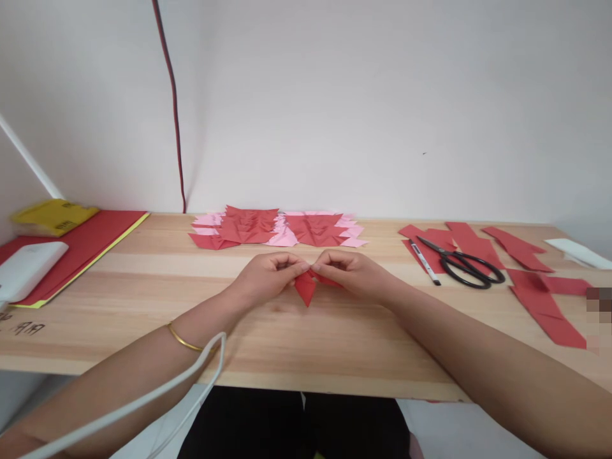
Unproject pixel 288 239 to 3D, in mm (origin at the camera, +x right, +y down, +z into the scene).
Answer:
(-37, 27, 415)

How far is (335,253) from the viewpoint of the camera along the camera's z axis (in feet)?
0.979

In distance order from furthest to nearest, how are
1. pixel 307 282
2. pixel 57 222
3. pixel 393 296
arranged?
pixel 57 222 > pixel 307 282 > pixel 393 296

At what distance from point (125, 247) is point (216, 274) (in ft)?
0.744

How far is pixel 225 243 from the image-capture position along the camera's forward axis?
396 millimetres

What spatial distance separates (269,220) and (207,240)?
5.58 inches

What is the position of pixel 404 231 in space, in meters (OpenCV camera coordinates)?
(0.213, 0.007, 0.475)

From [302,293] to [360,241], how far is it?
0.209 metres

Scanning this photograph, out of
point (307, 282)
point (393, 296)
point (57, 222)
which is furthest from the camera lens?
point (57, 222)

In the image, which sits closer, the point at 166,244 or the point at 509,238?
the point at 166,244

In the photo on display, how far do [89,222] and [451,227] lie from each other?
2.777 ft

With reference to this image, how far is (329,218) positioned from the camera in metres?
0.461

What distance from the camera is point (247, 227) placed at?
41.2 centimetres

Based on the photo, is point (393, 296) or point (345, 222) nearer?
point (393, 296)

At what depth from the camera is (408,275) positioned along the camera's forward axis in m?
0.385

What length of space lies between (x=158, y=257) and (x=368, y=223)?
1.490 ft

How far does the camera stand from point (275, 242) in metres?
0.409

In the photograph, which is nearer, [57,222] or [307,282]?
[307,282]

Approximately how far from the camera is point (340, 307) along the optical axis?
1.039 ft

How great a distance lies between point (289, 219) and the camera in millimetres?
459

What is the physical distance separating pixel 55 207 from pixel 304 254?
1.921ft

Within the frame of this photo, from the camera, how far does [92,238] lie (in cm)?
38.2

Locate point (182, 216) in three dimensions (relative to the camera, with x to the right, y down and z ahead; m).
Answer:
(-0.307, -0.041, 0.469)
